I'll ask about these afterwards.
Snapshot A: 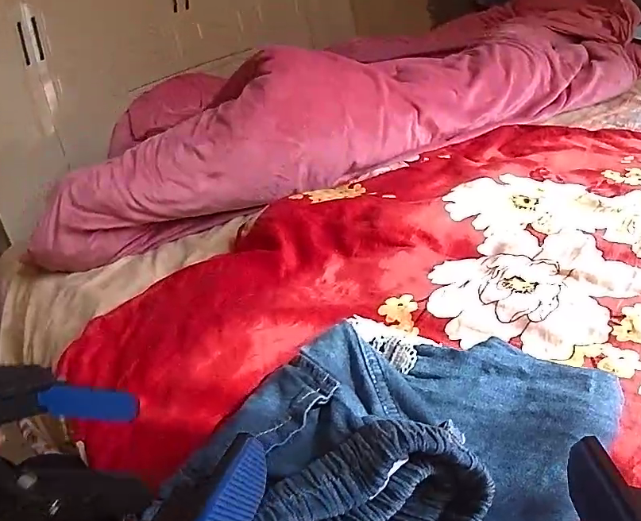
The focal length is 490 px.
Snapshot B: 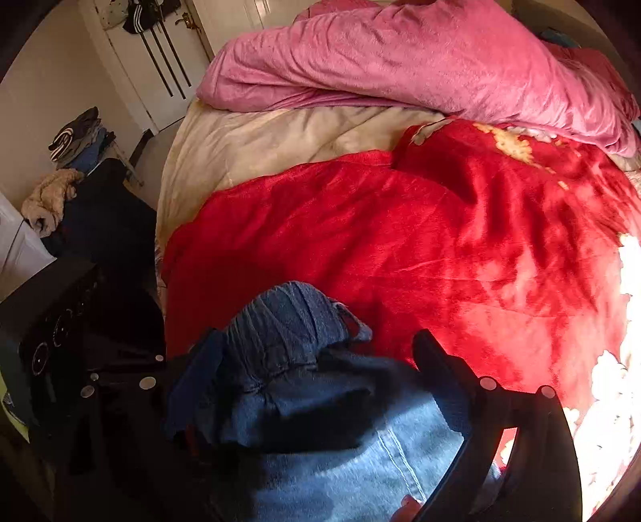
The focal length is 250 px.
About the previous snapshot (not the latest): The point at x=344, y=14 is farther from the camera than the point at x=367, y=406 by 261.8 cm.
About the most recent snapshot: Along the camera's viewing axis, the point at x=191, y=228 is 20.1 cm out.
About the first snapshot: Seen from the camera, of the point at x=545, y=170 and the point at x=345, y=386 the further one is the point at x=545, y=170.
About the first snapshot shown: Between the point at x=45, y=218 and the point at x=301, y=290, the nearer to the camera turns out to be the point at x=301, y=290.
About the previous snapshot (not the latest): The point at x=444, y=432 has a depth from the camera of 18.8 cm.
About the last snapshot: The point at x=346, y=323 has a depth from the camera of 10.4 cm.
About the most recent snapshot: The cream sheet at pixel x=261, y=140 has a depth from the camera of 27.6 cm.
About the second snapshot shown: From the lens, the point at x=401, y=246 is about 15.7 cm away.
